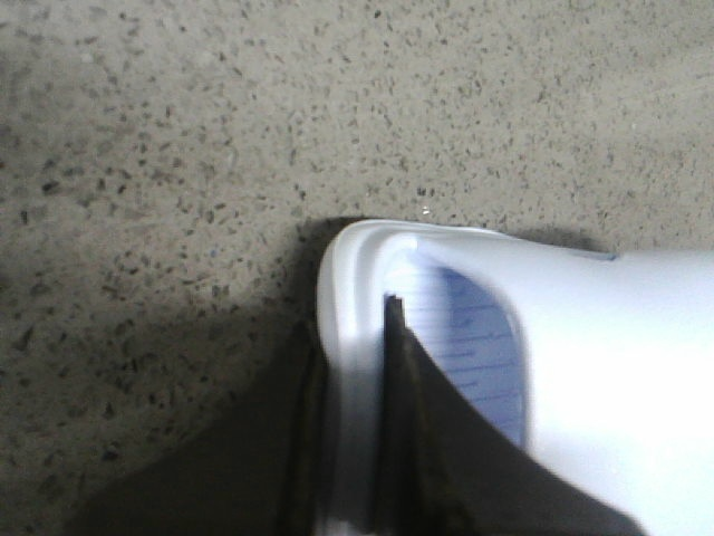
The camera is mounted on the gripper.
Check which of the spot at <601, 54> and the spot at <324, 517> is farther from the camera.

the spot at <601, 54>

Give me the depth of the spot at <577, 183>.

208mm

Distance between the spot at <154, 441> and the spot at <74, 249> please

41mm

